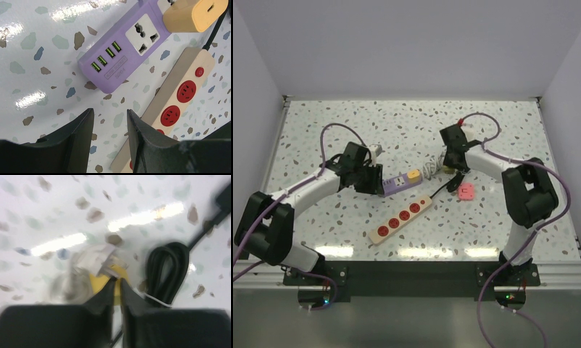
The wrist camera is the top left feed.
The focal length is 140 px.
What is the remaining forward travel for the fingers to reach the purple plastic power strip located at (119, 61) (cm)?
4.6
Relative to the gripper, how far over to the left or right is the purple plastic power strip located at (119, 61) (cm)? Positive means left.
-1.0
